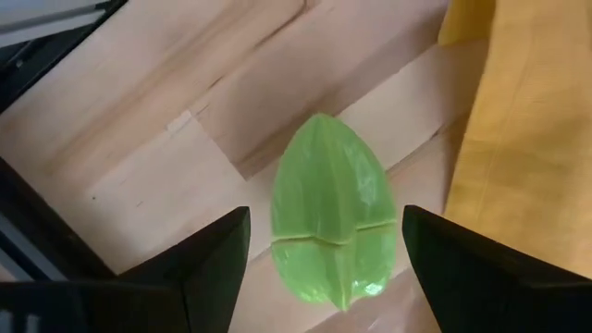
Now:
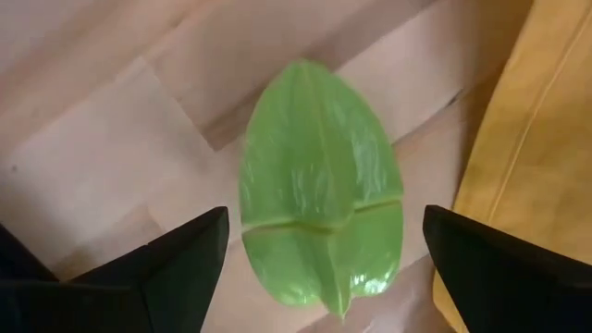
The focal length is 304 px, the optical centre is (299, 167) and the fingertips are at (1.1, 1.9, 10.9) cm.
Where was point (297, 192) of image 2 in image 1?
[314, 215]
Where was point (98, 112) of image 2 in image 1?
[155, 153]
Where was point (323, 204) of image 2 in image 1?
[333, 224]
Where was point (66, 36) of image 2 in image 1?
[132, 97]
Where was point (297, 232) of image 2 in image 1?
[313, 245]
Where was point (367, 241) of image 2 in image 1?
[366, 251]
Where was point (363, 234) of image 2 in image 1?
[363, 248]
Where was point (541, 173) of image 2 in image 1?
[508, 191]
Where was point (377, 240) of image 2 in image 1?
[374, 253]
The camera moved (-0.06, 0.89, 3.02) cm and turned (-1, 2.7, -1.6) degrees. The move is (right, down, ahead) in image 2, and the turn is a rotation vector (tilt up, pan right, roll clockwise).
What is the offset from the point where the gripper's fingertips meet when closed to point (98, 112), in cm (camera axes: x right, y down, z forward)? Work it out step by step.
Match in image 1: (155, 153)
Lens distortion: small
Corrected for the turn = (155, 153) rotated by (1, -2.7, 1.6) degrees = (137, 143)
Parallax in x = 137 - 98 = 39 px
Pixels from centre = 137 - 299 = -162 px
Depth = (focal length * move right - pixels from centre * move ahead) / parallax = (304 * (-0.06) - (-162) * 3.02) / 39 = (-18.24 - (-489.24)) / 39 = 471 / 39 = 12.1 cm
Right of the camera = (x - centre x) * depth / focal length = (98 - 299) * 12.1 / 304 = -8.0 cm
Down from the camera = (y - centre y) * depth / focal length = (112 - 167) * 12.1 / 304 = -2.2 cm
From the fingertips = (right, down, depth) - fingertips = (-8.0, -2.2, 12.1) - (1.1, 1.9, 10.9) = (-9.1, -4.1, 1.2) cm
Between the fingers? no
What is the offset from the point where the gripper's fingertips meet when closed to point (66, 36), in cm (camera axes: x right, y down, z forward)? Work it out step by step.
Match in image 1: (132, 97)
Lens distortion: small
Corrected for the turn = (132, 97) rotated by (1, -2.7, 1.6) degrees = (114, 84)
Parallax in x = 114 - 66 = 48 px
Pixels from centre = 114 - 299 = -185 px
Depth = (focal length * move right - pixels from centre * move ahead) / parallax = (304 * (-0.06) - (-185) * 3.02) / 48 = (-18.24 - (-558.7)) / 48 = 540.46 / 48 = 11.3 cm
Right of the camera: about -8.8 cm
Down from the camera: about -5.0 cm
From the fingertips = (right, down, depth) - fingertips = (-8.8, -5.0, 11.3) - (1.1, 1.9, 10.9) = (-9.9, -6.9, 0.4) cm
Between the fingers? no
